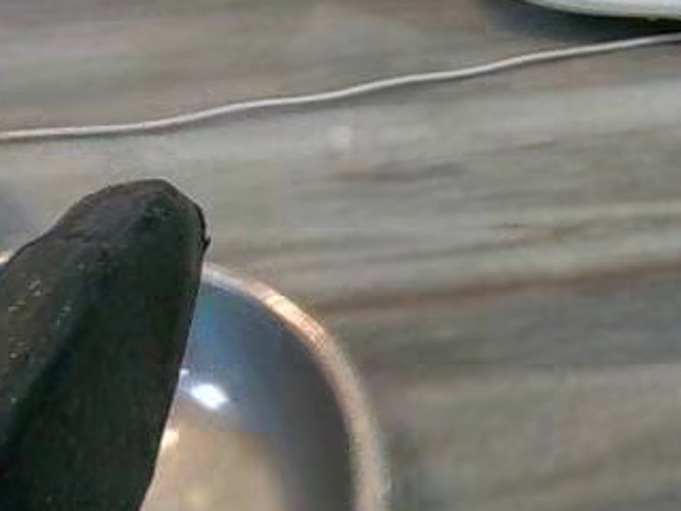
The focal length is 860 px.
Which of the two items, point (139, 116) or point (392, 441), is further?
point (139, 116)

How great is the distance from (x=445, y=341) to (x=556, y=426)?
1.52 inches

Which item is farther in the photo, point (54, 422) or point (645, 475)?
point (645, 475)

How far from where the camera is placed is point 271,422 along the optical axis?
0.179m

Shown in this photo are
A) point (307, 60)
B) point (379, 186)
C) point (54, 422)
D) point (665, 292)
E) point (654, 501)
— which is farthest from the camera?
point (307, 60)

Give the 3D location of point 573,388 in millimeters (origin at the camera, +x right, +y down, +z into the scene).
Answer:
(55, 31, 200)

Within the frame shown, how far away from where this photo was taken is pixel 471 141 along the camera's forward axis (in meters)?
0.311

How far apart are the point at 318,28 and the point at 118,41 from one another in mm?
97

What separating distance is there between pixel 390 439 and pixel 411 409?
10 millimetres

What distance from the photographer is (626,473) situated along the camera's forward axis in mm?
179

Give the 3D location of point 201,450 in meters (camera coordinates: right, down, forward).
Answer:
(-0.028, 0.039, 0.184)

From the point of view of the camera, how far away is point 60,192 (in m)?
0.300

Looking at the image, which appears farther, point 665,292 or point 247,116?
point 247,116

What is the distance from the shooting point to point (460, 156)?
0.302 meters

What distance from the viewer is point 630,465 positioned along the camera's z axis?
0.590 ft

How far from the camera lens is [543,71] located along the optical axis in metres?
0.363

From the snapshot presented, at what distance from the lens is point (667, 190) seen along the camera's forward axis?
271 millimetres

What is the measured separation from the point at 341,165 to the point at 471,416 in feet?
0.422

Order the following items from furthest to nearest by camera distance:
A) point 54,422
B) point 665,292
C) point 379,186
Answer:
point 379,186 → point 665,292 → point 54,422

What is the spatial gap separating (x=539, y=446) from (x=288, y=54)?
0.853 ft

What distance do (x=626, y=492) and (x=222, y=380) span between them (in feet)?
0.285

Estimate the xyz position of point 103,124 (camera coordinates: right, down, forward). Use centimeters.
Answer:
(-9.2, -5.2, 34.3)

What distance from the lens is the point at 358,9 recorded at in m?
0.448
